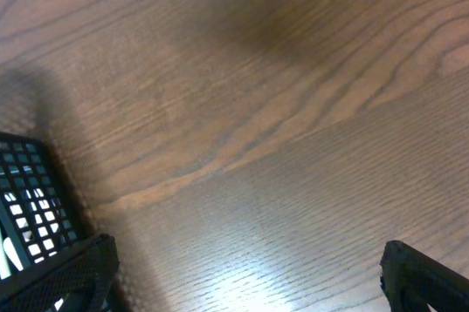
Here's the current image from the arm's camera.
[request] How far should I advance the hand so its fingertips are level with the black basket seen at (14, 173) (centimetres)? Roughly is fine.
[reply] 14
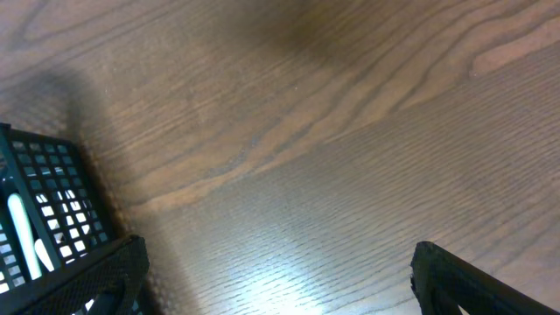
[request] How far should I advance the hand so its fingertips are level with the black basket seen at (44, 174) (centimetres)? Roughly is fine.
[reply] 14
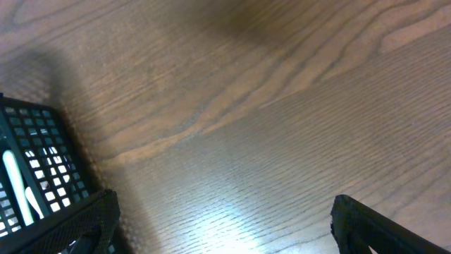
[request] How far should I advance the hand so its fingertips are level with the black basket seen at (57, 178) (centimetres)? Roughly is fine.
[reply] 13
